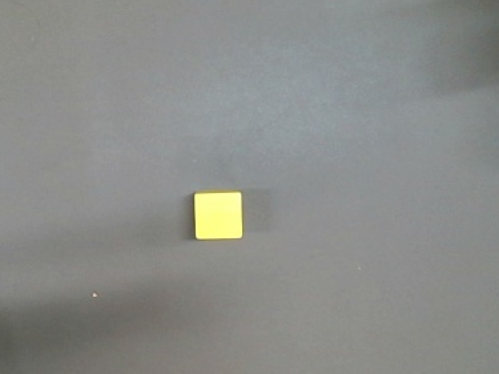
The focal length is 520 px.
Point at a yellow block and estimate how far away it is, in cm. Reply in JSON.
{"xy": [217, 209], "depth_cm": 56.1}
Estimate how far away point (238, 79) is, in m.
0.58
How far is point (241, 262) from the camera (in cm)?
60.6
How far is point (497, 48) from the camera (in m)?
0.57
